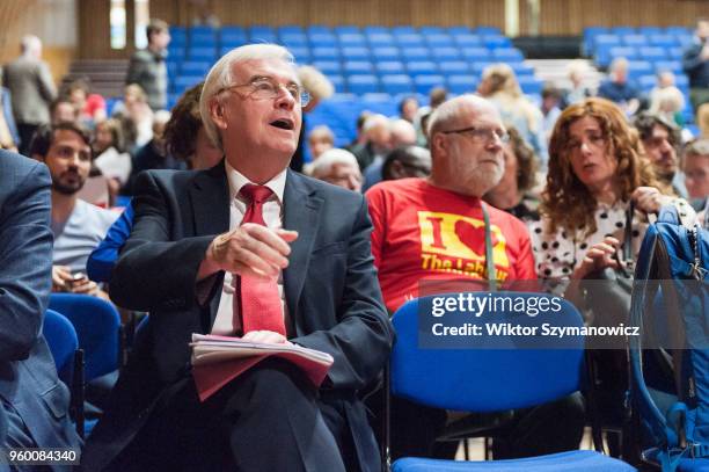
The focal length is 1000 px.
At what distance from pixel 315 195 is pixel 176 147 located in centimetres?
101

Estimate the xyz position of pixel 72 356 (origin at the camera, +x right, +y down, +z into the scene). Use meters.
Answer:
(-0.69, 0.30, 2.46)

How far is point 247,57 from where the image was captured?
2.37 m

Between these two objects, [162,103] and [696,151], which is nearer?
[696,151]

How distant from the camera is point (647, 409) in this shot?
95.7 inches

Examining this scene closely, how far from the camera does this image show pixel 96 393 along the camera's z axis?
2947mm

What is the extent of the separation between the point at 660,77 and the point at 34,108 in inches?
247

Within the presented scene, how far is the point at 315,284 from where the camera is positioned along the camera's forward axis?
2.26 metres

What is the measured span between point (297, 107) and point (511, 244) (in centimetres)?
118

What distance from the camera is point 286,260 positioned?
74.0 inches

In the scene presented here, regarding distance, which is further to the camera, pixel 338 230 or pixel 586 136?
pixel 586 136

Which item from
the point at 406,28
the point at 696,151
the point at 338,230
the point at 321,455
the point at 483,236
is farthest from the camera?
the point at 406,28

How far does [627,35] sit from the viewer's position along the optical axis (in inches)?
569

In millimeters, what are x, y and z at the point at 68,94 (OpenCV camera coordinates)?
(-2431, -1203, 8531)

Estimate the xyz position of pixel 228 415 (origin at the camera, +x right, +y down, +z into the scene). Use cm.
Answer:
(-24, 35, 193)

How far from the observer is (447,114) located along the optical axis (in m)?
3.43

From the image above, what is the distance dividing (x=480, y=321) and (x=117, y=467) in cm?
106

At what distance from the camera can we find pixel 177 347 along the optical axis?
2166 mm

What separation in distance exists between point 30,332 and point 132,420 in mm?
283

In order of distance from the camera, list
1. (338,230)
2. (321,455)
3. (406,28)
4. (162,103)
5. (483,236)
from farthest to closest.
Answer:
(406,28)
(162,103)
(483,236)
(338,230)
(321,455)

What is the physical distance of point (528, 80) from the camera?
12.3 metres

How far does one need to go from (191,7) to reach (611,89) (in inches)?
257

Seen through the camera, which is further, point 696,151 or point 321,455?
point 696,151
